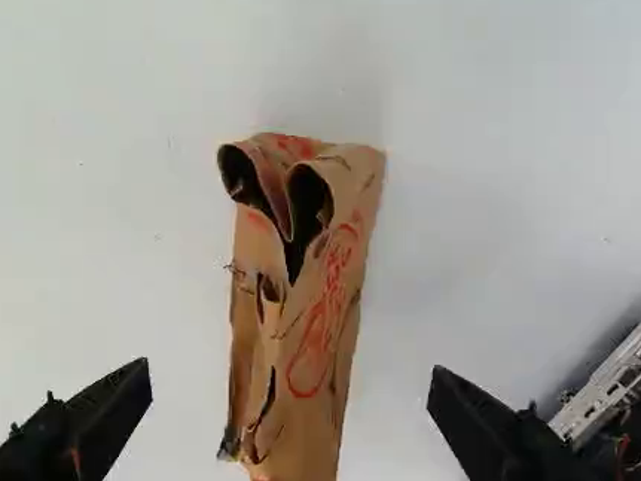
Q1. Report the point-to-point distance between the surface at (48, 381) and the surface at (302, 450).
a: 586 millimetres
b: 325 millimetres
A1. a

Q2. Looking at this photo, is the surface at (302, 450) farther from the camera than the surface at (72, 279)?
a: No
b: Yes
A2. a

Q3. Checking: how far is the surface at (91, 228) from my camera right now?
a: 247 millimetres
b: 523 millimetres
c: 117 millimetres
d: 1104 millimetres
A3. b

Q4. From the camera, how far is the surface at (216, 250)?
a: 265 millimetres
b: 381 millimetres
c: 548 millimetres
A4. c

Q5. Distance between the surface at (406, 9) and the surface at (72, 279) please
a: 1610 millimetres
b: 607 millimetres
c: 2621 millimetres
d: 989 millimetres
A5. b

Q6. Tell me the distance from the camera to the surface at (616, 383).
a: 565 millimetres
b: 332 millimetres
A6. a

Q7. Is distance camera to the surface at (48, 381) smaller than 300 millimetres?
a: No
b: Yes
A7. a

